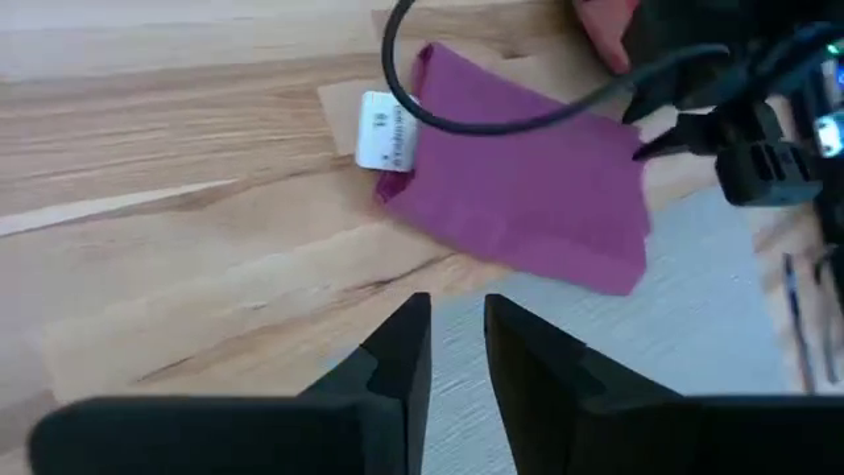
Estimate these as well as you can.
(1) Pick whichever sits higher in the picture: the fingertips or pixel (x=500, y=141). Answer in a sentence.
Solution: Pixel (x=500, y=141) is higher in the picture.
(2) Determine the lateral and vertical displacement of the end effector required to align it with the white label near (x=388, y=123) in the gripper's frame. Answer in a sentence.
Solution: The in-plane displacement from the gripper axis to the white label near (x=388, y=123) amounts to 0.035 metres left and 0.034 metres up.
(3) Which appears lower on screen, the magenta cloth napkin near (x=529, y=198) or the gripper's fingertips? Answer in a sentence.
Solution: In the camera image, the gripper's fingertips appear lower than the magenta cloth napkin near (x=529, y=198).
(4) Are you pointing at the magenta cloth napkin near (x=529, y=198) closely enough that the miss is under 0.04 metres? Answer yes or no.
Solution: no
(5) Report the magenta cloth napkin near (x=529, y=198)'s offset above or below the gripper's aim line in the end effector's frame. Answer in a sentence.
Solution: The gripper's vertical error to the magenta cloth napkin near (x=529, y=198), expressed in its own frame, is 0.024 metres down.
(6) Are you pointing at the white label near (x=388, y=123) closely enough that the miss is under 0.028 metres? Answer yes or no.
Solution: no
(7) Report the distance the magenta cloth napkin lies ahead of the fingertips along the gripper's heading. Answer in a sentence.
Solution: Along where the gripper points, the separation between its tips and the magenta cloth napkin is 0.220 metres.
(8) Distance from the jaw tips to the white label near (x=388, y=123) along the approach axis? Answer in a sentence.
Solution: Projected onto the approach axis, the distance from the fingertips to the white label near (x=388, y=123) comes to 0.188 metres.
